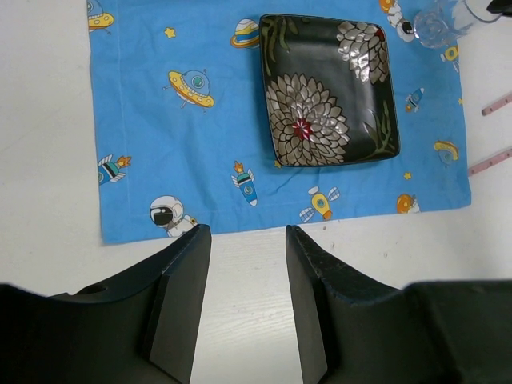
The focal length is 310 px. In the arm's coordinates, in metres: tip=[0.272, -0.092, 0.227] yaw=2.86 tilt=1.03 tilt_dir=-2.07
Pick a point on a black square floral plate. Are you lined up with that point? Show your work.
Black square floral plate: pixel (328, 78)
Where the gripper would land if it went straight down: (188, 229)
Gap right in the image ~ 0.179 m
Gap up in the image ~ 0.199 m
Image right, in the arm's axes = (cos(yaw), sin(yaw)) = (cos(2.86), sin(2.86)) = (-0.961, 0.278)
Image up, in the arm's axes = (-sin(yaw), cos(yaw)) = (-0.278, -0.961)
Move = gap right * image right + gap up * image up = 0.179 * (-0.961, 0.278) + 0.199 * (-0.278, -0.961) = (-0.227, -0.141) m
Goal = tip + move = (0.272, -0.092) + (-0.227, -0.141) = (0.045, -0.233) m
Distance to move = sqrt((-0.227)**2 + (-0.141)**2) = 0.267 m
Lined up (within 0.02 m)? 0.267 >= 0.02, so no
